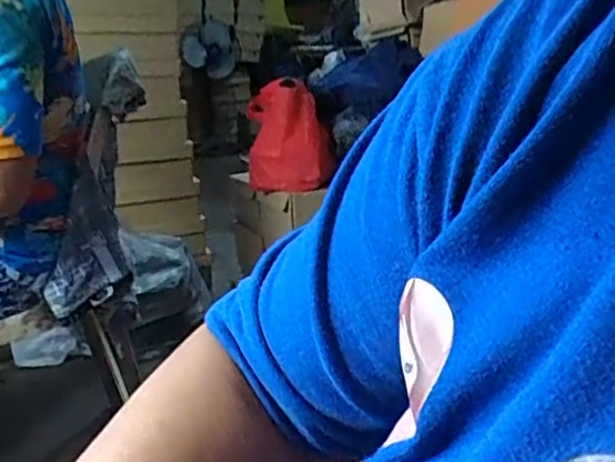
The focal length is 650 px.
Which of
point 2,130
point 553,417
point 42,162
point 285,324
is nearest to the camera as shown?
point 553,417

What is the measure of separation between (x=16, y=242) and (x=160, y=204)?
983 mm

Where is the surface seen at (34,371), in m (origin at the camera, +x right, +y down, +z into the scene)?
(-0.675, 0.348, 1.602)

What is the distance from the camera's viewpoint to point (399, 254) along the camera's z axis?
231 mm

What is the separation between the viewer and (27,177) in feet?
2.751

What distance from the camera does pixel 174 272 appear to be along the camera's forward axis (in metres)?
1.718

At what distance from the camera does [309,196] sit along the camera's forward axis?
1.118 metres

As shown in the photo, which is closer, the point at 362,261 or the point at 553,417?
the point at 553,417

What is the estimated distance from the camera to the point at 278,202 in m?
1.117

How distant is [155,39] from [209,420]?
5.868ft

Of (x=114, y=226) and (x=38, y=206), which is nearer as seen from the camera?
(x=38, y=206)

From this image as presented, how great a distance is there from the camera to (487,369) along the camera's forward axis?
180mm

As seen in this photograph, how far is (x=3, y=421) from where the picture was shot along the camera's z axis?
150.3cm

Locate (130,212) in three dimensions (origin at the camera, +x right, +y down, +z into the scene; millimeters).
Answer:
(-479, -50, 1751)

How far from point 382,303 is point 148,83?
1620 mm

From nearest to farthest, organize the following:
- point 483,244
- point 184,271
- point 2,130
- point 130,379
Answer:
1. point 483,244
2. point 2,130
3. point 130,379
4. point 184,271

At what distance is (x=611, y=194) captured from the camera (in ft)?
0.568

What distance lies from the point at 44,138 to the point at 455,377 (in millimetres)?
792

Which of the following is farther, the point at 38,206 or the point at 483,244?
the point at 38,206

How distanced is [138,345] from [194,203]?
1.833 feet

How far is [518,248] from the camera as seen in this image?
18.7cm

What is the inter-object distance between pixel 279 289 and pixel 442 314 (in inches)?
4.32

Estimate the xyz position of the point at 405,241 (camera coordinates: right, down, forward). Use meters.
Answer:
(0.035, 0.004, 0.228)
